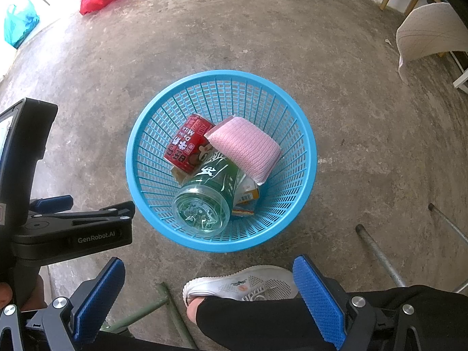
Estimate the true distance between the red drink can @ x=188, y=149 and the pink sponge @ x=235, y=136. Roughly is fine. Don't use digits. three inches
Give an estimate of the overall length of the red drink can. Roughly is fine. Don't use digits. three inches
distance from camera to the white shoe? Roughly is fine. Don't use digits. fifteen inches
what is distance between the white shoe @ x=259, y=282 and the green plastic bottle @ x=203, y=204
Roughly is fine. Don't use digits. ten inches
